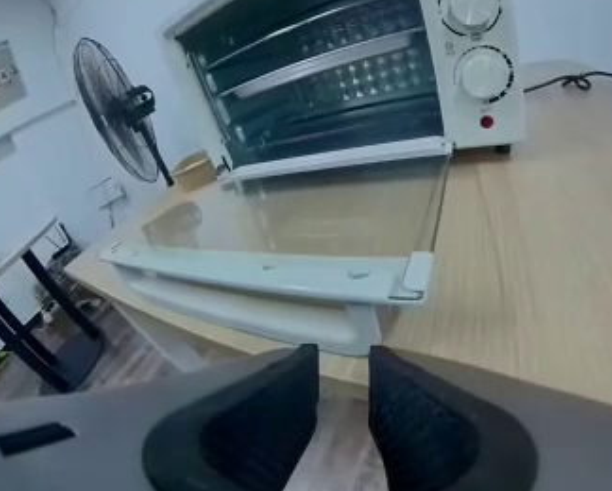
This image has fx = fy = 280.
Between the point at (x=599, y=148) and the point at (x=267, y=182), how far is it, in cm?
44.4
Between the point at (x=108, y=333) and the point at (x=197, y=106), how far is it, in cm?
184.1
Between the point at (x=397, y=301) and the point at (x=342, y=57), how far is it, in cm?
28.0
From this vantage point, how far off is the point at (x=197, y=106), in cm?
37.8
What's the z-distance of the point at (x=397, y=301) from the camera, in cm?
11.1
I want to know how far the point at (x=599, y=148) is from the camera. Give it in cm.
19.9
